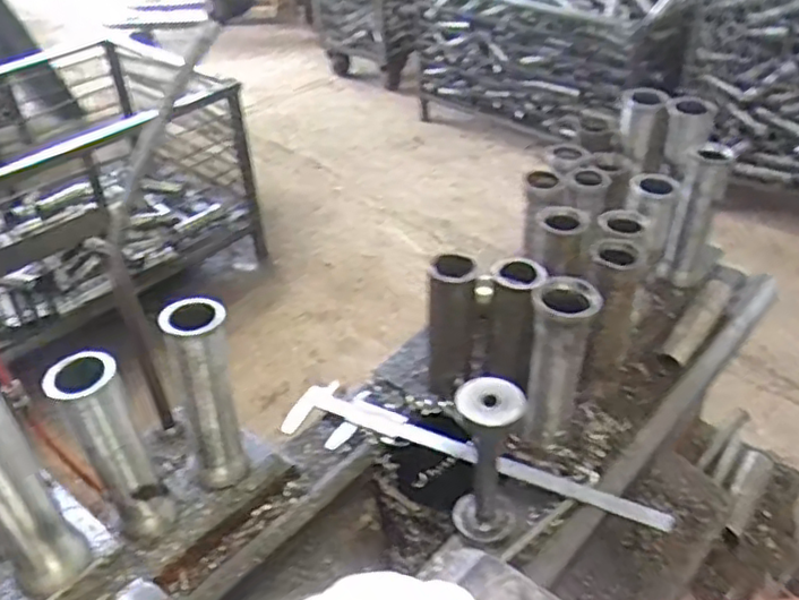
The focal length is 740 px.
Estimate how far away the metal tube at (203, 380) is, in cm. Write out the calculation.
Edges: (185, 298), (234, 485)
Physical size ≈ 18.1 cm
Size in pixels = √((234 - 185)² + (485 - 298)²) = 193 px
Distance = focal length × physical size / size in pixels = 740 × 18.1 / 193 = 69.4 cm
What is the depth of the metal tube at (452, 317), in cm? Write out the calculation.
Edges: (452, 253), (450, 398)
Physical size ≈ 15.7 cm
Size in pixels = √((452 - 450)² + (398 - 253)²) = 145 px
Distance = focal length × physical size / size in pixels = 740 × 15.7 / 145 = 80.1 cm
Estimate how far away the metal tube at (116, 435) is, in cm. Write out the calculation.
Edges: (70, 354), (160, 535)
Physical size ≈ 17.5 cm
Size in pixels = √((160 - 70)² + (535 - 354)²) = 202 px
Distance = focal length × physical size / size in pixels = 740 × 17.5 / 202 = 64.1 cm
